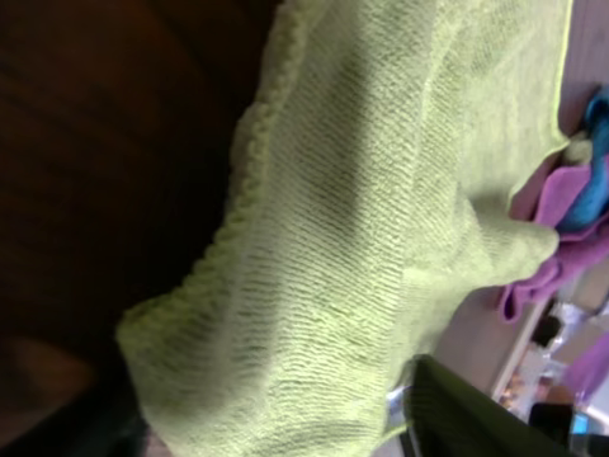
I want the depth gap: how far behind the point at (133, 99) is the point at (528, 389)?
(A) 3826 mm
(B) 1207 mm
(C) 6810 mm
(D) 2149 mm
B
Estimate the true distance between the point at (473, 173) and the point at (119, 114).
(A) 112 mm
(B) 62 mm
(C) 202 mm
C
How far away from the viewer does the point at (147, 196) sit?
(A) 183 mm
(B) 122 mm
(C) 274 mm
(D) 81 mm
D
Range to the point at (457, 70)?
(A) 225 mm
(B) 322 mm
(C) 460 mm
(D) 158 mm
D
